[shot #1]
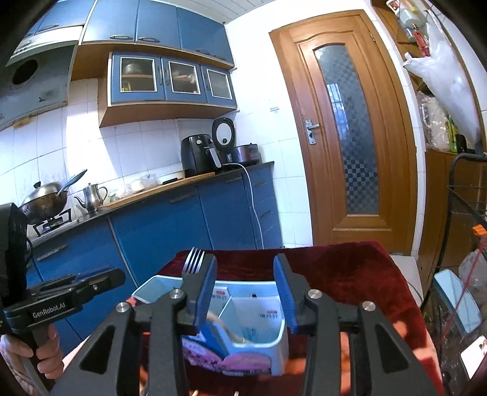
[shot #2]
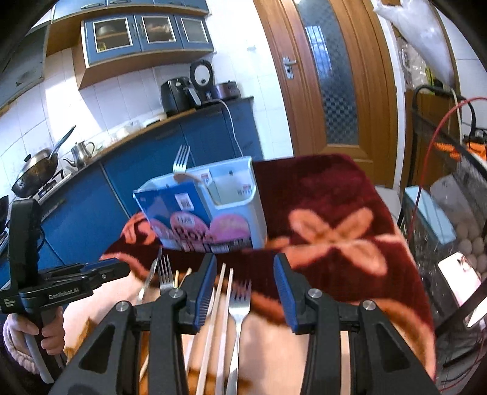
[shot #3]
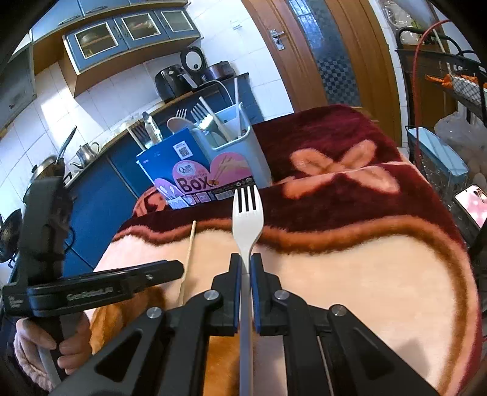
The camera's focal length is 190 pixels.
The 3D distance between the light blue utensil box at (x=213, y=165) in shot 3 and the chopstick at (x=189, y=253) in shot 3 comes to 11.5 cm.
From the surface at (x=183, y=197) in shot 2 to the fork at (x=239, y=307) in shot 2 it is 14.7 cm.
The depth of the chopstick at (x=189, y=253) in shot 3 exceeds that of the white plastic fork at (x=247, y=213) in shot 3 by 5.6 cm.
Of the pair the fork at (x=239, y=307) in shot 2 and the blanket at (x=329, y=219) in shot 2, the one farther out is the blanket.
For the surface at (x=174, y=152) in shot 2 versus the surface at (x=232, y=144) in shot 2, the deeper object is the surface at (x=232, y=144) in shot 2.
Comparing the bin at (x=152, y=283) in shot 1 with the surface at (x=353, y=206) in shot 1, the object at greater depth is the surface at (x=353, y=206) in shot 1.
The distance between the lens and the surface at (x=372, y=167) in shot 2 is 116.0 cm.
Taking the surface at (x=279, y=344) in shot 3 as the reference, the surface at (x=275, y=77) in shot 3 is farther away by 107.5 cm.
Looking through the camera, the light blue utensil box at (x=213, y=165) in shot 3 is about 23.4 cm away.
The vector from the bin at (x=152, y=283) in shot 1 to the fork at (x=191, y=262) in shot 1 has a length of 8.1 cm.
